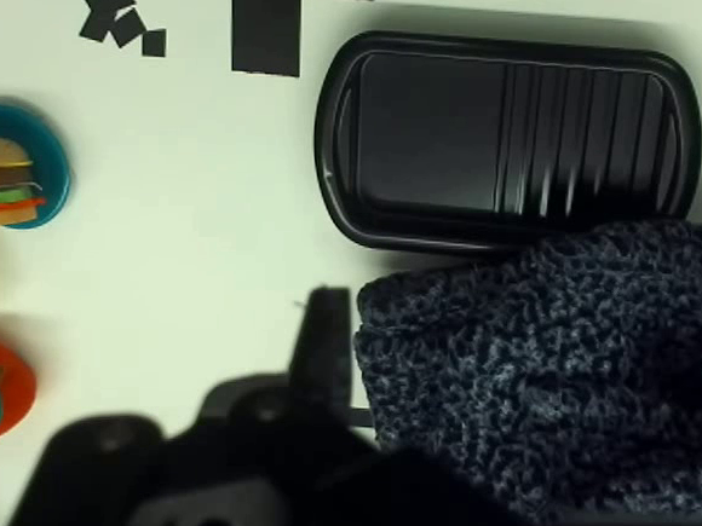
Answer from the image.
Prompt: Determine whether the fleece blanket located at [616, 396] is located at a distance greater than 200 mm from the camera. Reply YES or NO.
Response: YES.

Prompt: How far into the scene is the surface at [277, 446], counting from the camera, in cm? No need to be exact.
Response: Approx. 11 cm.

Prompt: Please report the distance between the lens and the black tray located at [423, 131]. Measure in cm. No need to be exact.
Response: Approx. 62 cm.

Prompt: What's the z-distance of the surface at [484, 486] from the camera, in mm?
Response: Approx. 584 mm.

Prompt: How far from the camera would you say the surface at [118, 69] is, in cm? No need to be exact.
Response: Approx. 67 cm.

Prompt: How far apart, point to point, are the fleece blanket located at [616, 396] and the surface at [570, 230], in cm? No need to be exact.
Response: Approx. 13 cm.

